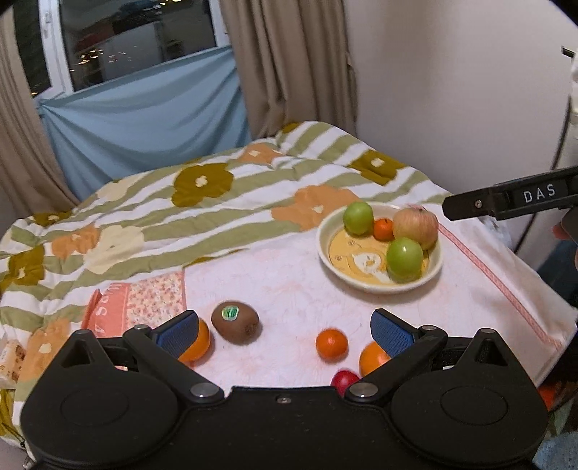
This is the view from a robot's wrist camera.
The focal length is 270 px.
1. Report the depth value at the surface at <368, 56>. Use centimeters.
About 108.7 cm.
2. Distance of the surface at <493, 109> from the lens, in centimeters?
About 63.1 cm.
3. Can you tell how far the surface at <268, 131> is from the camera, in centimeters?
About 132.8 cm.
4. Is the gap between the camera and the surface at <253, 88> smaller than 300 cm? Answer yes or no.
Yes.
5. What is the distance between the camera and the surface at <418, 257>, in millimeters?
About 332 mm.
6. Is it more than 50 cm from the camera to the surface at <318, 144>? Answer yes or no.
Yes.
